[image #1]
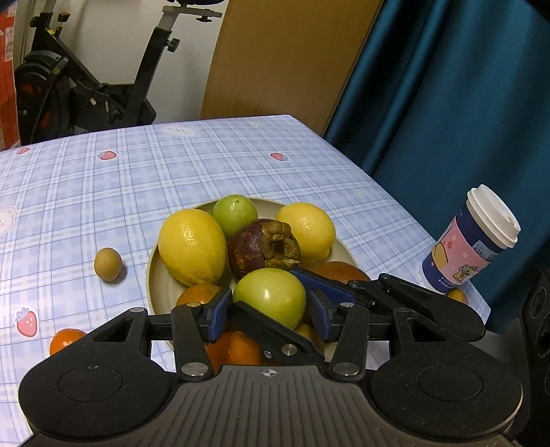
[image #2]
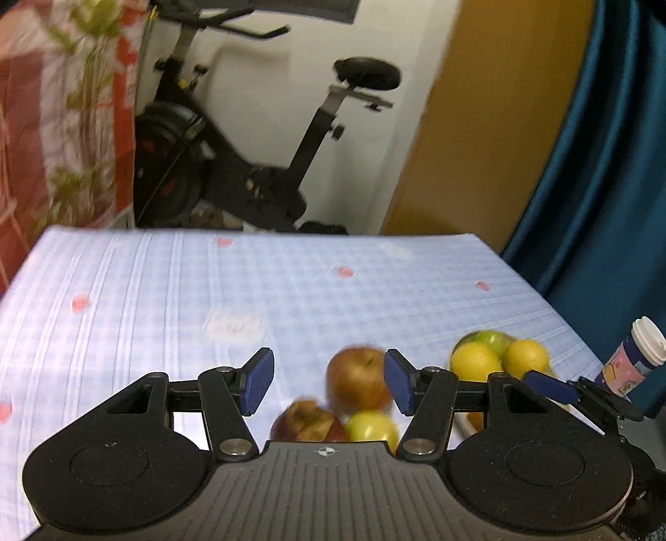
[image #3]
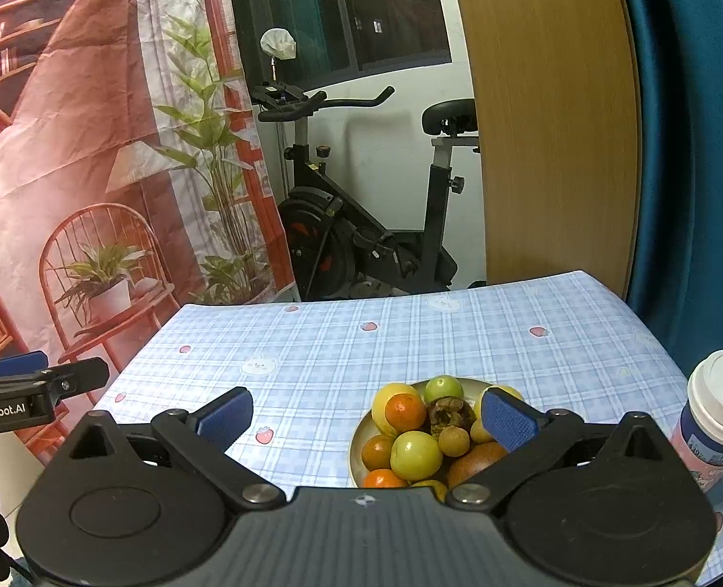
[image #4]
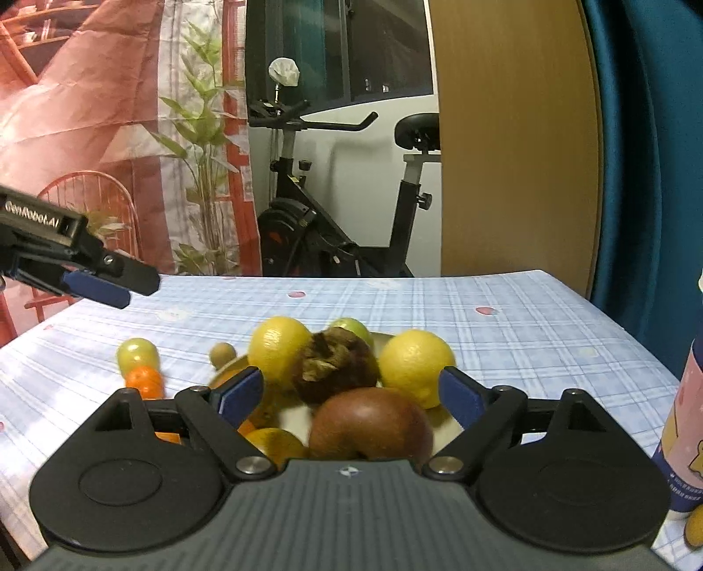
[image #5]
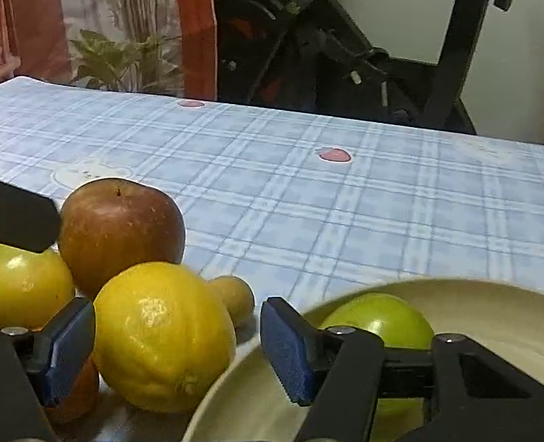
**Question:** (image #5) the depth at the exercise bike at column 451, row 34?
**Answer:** roughly 882 millimetres

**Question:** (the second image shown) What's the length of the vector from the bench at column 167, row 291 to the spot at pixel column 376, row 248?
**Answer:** roughly 294 millimetres

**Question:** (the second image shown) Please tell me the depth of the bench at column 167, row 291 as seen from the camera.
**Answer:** roughly 304 millimetres

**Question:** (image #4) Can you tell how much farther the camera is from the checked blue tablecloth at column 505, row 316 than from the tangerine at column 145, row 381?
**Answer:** roughly 140 millimetres

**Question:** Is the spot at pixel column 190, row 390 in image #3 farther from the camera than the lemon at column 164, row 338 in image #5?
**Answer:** yes

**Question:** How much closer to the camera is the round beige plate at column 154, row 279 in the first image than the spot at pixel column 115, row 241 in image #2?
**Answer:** 174 millimetres

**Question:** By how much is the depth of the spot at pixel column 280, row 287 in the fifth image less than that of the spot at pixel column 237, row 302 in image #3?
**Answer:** 1001 millimetres

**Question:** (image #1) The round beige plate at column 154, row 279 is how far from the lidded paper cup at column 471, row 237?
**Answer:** roughly 283 millimetres

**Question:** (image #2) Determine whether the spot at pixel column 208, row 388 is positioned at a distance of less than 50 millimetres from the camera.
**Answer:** no

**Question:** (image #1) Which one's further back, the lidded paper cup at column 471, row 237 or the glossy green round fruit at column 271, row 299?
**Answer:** the lidded paper cup

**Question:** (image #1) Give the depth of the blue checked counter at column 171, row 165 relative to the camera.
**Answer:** roughly 281 millimetres

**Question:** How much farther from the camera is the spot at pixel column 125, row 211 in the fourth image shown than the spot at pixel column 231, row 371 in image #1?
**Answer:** 807 millimetres

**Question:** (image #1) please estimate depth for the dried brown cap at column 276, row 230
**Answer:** roughly 163 millimetres

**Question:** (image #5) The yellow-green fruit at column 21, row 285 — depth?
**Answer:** roughly 172 millimetres

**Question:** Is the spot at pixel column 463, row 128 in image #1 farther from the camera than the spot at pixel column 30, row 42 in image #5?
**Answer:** no

